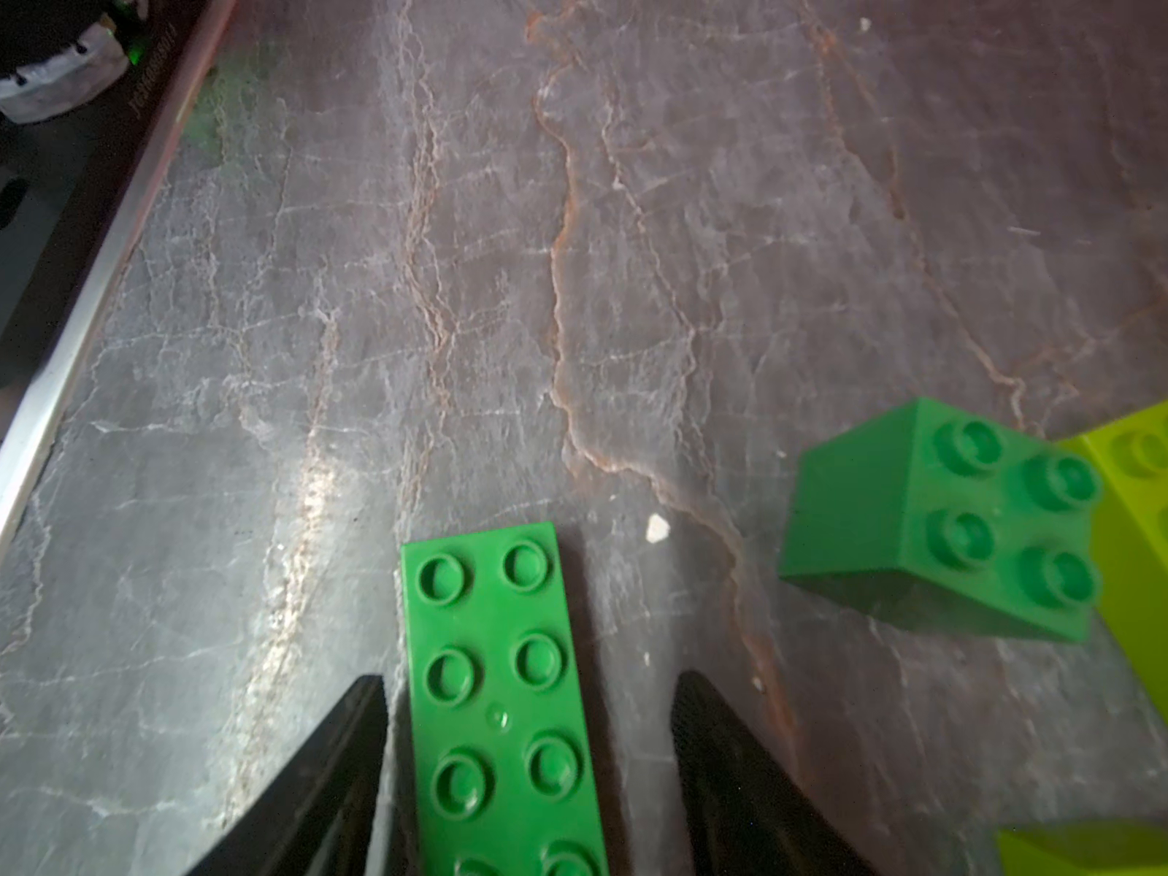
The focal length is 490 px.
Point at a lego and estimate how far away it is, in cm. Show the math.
Location: (509, 798)
Endpoints: (412, 723), (579, 698)
Apparent size = √((579 - 412)² + (723 - 698)²) = 169 px
True size ≈ 3.1 cm
Depth = focal length × true size / apparent size = 490 × 3.1 / 169 = 9.0 cm
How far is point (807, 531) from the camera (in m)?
0.112
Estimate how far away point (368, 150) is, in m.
0.150
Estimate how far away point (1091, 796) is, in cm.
10.8
